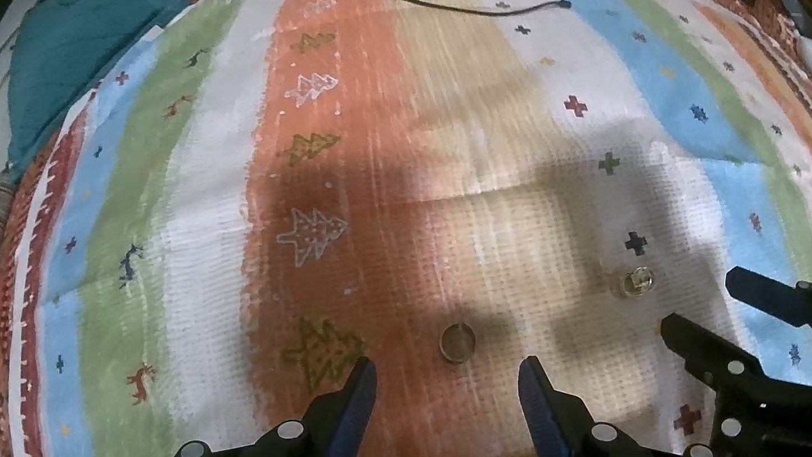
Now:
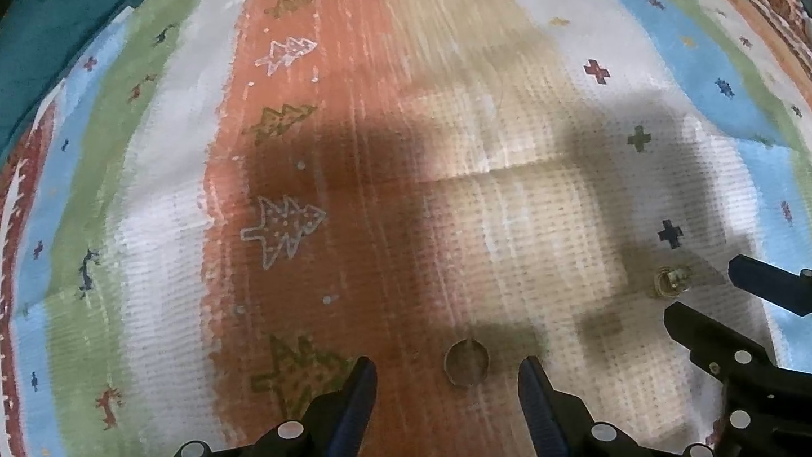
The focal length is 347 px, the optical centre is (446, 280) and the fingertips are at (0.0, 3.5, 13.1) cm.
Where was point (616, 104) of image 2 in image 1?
[590, 134]
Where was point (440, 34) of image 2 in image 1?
[443, 74]
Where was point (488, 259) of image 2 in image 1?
[477, 262]
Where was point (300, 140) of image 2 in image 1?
[327, 164]
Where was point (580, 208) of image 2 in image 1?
[554, 222]
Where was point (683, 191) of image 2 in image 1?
[648, 206]
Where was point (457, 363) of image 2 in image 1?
[450, 343]
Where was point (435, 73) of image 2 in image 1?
[438, 110]
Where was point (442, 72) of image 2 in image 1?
[444, 109]
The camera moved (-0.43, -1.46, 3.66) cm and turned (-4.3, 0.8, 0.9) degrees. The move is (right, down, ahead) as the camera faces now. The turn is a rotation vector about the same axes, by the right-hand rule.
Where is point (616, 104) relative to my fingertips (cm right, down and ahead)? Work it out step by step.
Same point in image 1: (590, 134)
Lens distortion: too large to triangulate
Estimated depth: about 16.8 cm
Right of the camera: about 10.0 cm
Down from the camera: about -10.4 cm
From the fingertips = (right, down, depth) - fingertips = (10.0, -10.4, 16.8) - (0.0, 3.5, 13.1) = (10.0, -13.9, 3.7) cm
If I closed now, would that point be between the fingertips? no
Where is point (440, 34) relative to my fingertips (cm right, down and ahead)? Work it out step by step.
Same point in image 1: (443, 74)
Lens distortion: too large to triangulate
Estimated depth: about 17.8 cm
Right of the camera: about -0.4 cm
Down from the camera: about -15.5 cm
From the fingertips = (right, down, depth) - fingertips = (-0.4, -15.5, 17.8) - (0.0, 3.5, 13.1) = (-0.4, -19.0, 4.7) cm
If I closed now, would that point be between the fingertips? no
